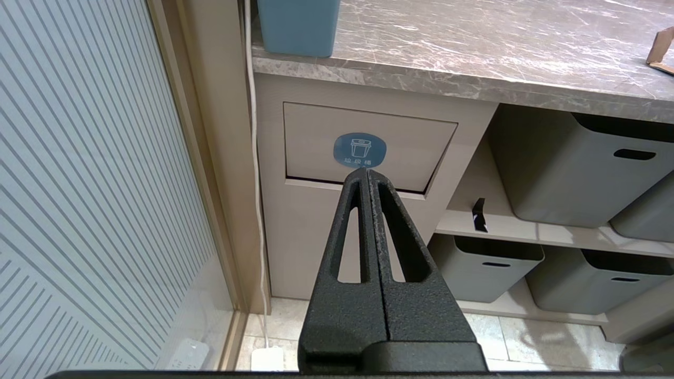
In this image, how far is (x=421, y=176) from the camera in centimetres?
72.5

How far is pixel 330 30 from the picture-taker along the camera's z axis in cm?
45.5

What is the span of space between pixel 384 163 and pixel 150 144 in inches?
17.05

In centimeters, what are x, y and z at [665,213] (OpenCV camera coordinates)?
(78.6, 5.0, 80.7)

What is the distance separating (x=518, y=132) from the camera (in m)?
0.931

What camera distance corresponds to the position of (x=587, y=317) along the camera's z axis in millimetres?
1206

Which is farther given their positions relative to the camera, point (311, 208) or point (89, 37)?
point (311, 208)

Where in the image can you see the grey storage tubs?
[579, 162]

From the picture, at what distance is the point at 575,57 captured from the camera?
58.1cm

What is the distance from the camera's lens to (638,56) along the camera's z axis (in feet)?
1.999

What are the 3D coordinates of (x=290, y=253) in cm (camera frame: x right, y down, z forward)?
(-12.9, 17.2, 97.2)

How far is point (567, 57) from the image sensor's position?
581 mm

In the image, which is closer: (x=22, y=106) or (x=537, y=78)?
(x=22, y=106)

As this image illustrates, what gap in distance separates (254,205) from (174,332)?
28.3 cm

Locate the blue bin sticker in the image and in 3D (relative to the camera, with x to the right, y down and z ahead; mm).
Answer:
(360, 150), at (49, -85, 683)

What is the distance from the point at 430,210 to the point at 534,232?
320 mm

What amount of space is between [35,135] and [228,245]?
0.594 m

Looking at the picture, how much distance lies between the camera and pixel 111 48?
0.339m

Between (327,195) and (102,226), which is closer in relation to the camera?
(102,226)
